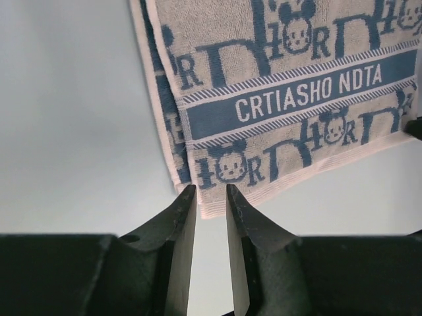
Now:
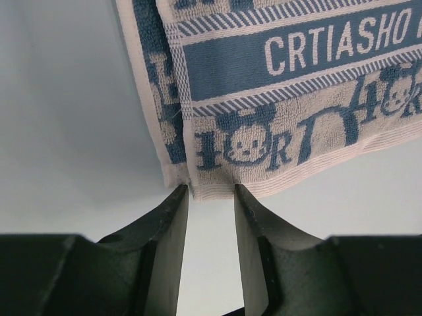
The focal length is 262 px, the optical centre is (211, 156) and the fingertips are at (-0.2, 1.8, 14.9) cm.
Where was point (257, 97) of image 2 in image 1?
[233, 135]
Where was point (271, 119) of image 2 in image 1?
[244, 148]
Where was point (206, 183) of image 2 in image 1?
[207, 202]
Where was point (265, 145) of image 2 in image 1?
[243, 166]
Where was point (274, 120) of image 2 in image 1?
[246, 149]
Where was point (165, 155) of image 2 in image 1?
[177, 178]
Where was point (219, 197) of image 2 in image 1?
[218, 213]
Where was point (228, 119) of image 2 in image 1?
[215, 150]
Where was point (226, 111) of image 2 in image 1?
[214, 145]
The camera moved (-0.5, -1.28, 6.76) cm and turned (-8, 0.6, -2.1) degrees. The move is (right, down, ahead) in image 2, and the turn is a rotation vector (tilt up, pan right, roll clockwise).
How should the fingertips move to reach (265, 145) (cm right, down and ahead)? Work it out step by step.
In image 1: (243, 166)
Lens distortion: small
Without the rotation = (243, 166) rotated by (8, -0.6, 2.1) degrees = (241, 130)
Parallax in x = 241 - 265 = -24 px
Pixels from centre = 241 - 211 = 30 px
Depth = (focal length * move right - pixels from centre * move ahead) / parallax = (262 * (-0.5) - 30 * 6.76) / (-24) = (-131 - 202.8) / (-24) = -333.8 / (-24) = 13.9 cm
Right of the camera = (x - centre x) * depth / focal length = (265 - 211) * 13.9 / 262 = 2.9 cm
Down from the camera = (y - centre y) * depth / focal length = (145 - 156) * 13.9 / 262 = -0.6 cm
From the fingertips = (right, down, depth) - fingertips = (2.9, -0.6, 13.9) - (-0.2, 1.8, 14.9) = (3.1, -2.4, -1.0) cm
Would closing now pinch that exact spot? no
